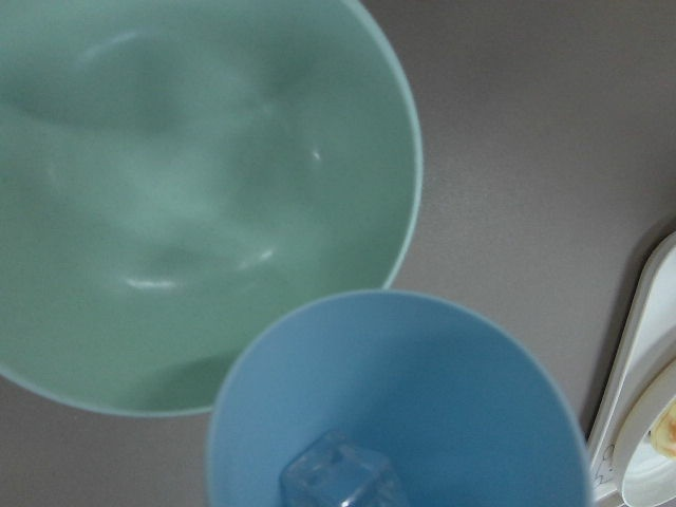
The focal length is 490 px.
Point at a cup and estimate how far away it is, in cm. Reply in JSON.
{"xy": [423, 381], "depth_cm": 14.8}
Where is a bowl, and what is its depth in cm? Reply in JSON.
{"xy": [160, 211], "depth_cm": 19.1}
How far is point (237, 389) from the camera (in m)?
0.12
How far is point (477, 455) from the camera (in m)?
0.14
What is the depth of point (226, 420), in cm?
11.8
